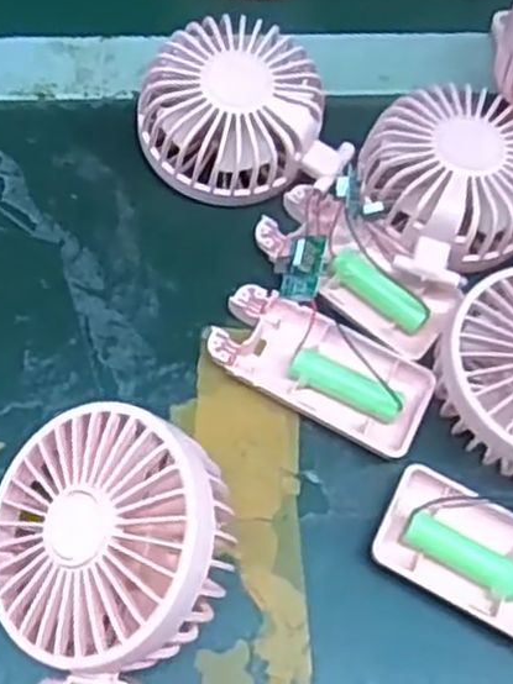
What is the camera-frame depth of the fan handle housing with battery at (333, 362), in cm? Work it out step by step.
Opposite edges: (209, 327), (415, 436)
Actual span across the view ≈ 10.1 cm
Span in pixels = √((415 − 209)² + (436 − 327)²) = 233 px
Focal length ≈ 890 px
Depth = focal length × actual span ÷ span in pixels = 890 × 10.1 ÷ 233 = 38.6 cm
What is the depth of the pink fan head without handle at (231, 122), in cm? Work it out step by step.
Opposite edges: (139, 145), (353, 146)
Actual span across the view ≈ 10.1 cm
Span in pixels = √((353 − 139)² + (146 − 145)²) = 214 px
Depth = focal length × actual span ÷ span in pixels = 890 × 10.1 ÷ 214 = 42.0 cm
